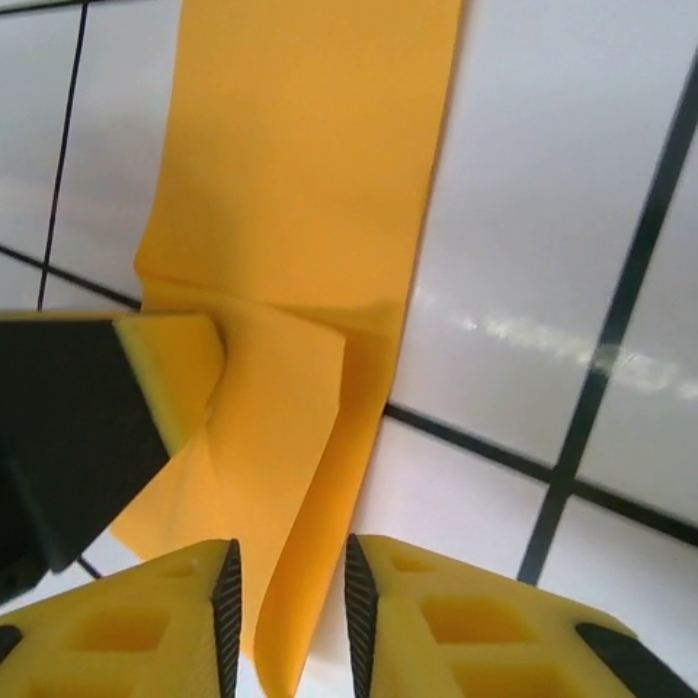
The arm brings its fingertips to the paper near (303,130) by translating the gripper 3 millimetres to the right, 58 millimetres up and 90 millimetres forward.
